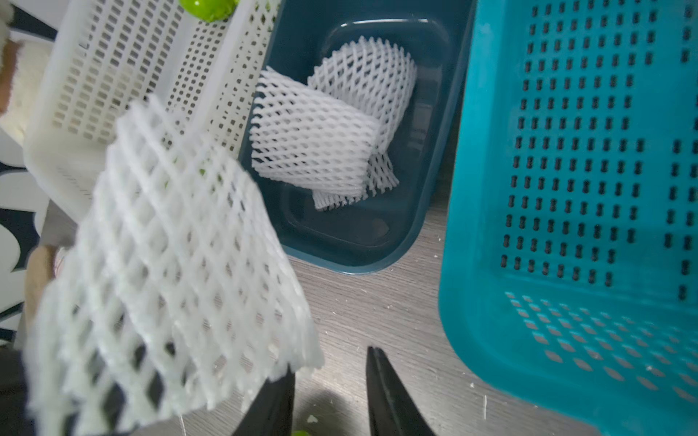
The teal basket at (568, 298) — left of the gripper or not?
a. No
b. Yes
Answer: a
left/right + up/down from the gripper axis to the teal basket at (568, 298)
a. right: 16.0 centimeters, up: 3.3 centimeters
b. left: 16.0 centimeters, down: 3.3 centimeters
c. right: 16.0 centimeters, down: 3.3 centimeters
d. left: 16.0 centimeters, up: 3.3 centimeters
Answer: c
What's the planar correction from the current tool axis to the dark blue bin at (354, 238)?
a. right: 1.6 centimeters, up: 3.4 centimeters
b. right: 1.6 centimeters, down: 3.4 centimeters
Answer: b
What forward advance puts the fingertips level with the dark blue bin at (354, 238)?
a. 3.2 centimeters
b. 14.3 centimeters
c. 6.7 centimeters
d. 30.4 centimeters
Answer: b
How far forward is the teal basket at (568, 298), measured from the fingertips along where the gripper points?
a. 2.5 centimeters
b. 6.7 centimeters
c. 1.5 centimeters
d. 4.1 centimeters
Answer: b
